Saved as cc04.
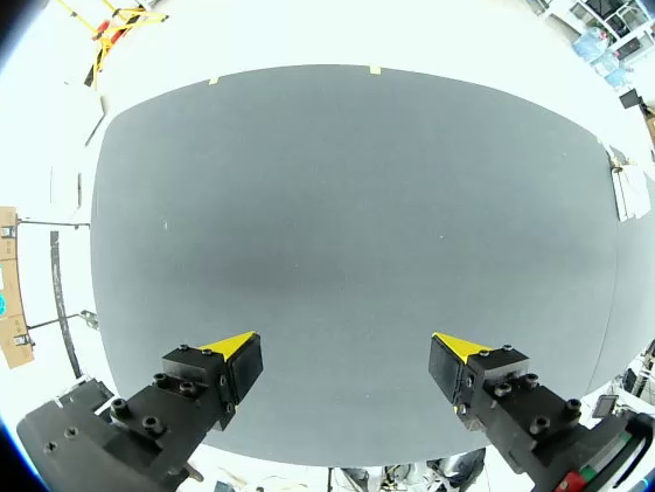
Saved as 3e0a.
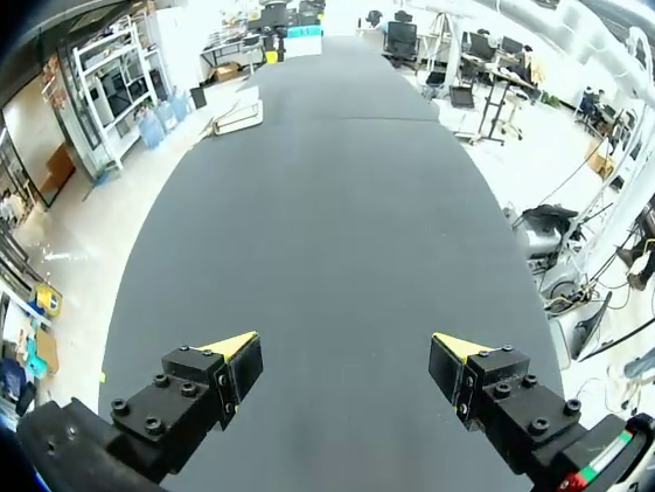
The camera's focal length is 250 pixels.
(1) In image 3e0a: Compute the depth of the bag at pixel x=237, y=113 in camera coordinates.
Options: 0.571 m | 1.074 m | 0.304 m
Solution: 0.571 m
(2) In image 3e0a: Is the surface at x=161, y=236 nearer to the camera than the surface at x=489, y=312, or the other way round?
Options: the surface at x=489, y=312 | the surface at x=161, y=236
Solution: the surface at x=489, y=312
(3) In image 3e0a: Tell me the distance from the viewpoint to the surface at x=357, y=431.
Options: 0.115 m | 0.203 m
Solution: 0.203 m
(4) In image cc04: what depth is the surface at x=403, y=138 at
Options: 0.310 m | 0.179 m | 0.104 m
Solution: 0.310 m
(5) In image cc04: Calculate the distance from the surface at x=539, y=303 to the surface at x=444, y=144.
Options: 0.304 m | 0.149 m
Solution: 0.304 m
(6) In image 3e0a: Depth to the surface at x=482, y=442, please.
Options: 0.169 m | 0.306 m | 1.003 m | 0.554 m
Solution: 0.169 m
